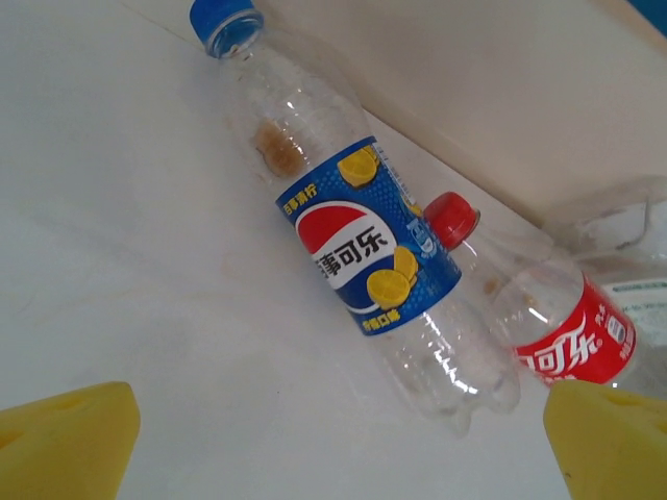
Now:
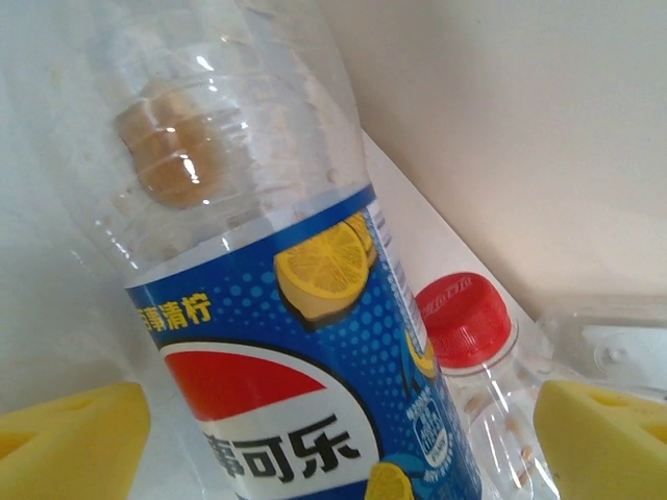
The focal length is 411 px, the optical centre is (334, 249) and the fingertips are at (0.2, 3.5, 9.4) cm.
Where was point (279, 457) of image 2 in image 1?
[354, 250]
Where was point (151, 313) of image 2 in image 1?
[291, 201]
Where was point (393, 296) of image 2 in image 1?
[391, 179]
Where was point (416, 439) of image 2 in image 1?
[413, 237]
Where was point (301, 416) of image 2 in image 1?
[359, 228]
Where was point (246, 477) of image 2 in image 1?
[341, 268]
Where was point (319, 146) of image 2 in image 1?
[344, 120]
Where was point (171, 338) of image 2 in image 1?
[301, 210]
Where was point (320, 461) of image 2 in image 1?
[371, 248]
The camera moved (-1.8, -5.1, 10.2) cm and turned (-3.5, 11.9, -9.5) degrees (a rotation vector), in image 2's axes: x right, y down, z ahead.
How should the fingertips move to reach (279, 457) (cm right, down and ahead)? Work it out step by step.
In image 1: (354, 250)
Lens distortion: small
Corrected for the turn = (354, 250) rotated by (3.5, -11.9, 9.5) degrees = (270, 221)
Shift in y = 221 - 457 = -236 px
Pixels from centre = 221 - 249 = -28 px
Depth = (focal length * move down - pixels from centre * move ahead) / shift = (411 * (-5.1) - (-28) * 10.2) / (-236) = (-2096.1 - (-285.6)) / (-236) = -1810.5 / (-236) = 7.7 cm
Right of the camera = (x - centre x) * depth / focal length = (279 - 334) * 7.7 / 411 = -1.0 cm
Down from the camera = (y - centre y) * depth / focal length = (457 - 249) * 7.7 / 411 = 3.9 cm
From the fingertips = (right, down, depth) - fingertips = (-1.0, 3.9, 7.7) - (0.2, 3.5, 9.4) = (-1.2, 0.4, -1.7) cm
Between the fingers? yes
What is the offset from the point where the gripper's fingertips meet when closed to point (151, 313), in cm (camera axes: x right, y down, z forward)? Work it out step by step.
In image 1: (291, 201)
Lens distortion: small
Corrected for the turn = (291, 201) rotated by (3.5, -11.9, 9.5) degrees = (212, 159)
Shift in y = 159 - 313 = -154 px
Pixels from centre = 159 - 249 = -90 px
Depth = (focal length * move down - pixels from centre * move ahead) / shift = (411 * (-5.1) - (-90) * 10.2) / (-154) = (-2096.1 - (-918)) / (-154) = -1178.1 / (-154) = 7.6 cm
Right of the camera = (x - centre x) * depth / focal length = (151 - 334) * 7.6 / 411 = -3.4 cm
Down from the camera = (y - centre y) * depth / focal length = (313 - 249) * 7.6 / 411 = 1.2 cm
From the fingertips = (right, down, depth) - fingertips = (-3.4, 1.2, 7.6) - (0.2, 3.5, 9.4) = (-3.6, -2.3, -1.8) cm
Between the fingers? no
